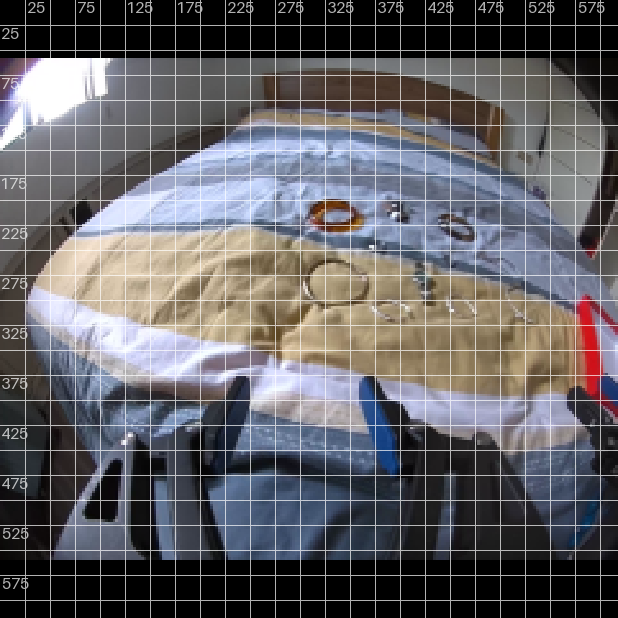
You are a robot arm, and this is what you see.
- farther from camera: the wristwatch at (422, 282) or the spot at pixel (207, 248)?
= spot at pixel (207, 248)
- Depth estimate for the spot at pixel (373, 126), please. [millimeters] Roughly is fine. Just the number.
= 998
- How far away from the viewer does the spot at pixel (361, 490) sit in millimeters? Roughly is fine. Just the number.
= 124
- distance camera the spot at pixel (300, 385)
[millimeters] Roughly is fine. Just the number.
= 172
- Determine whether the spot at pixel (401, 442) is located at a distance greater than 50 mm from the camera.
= yes
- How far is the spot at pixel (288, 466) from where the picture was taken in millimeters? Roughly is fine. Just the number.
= 130
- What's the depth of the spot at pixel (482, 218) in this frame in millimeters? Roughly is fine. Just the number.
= 364
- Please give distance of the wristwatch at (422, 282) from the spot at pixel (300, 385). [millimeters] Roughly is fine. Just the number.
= 185
